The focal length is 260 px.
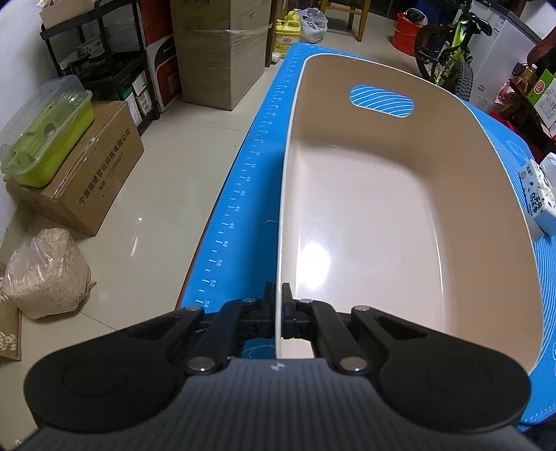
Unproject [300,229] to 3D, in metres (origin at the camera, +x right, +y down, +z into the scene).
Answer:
(0.020, 0.003, 0.252)

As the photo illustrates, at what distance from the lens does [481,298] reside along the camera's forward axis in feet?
0.596

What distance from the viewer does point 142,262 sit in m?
0.673

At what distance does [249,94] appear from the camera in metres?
1.074

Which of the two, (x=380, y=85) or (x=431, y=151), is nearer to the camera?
(x=380, y=85)

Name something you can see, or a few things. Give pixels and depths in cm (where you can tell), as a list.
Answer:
- sack (45, 274)
- blue mat (243, 193): 26.4 cm
- tissue box (540, 197)
- bicycle (449, 44)
- green container (45, 138)
- beige plastic bin (480, 250): 19.6 cm

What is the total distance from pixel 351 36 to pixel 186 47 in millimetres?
1536

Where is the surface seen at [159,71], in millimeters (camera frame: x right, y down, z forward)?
(-483, -618, 816)

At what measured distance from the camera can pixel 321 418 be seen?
0.133 feet

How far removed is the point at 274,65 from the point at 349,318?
4.793 ft

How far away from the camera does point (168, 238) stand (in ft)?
2.356

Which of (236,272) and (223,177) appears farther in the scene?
(223,177)

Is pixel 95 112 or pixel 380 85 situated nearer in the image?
pixel 380 85

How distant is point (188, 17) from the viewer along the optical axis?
637 millimetres

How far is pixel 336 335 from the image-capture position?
0.238 feet

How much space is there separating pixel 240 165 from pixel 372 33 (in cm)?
241.3

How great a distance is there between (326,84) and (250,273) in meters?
0.208

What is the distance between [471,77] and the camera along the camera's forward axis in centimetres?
52.4
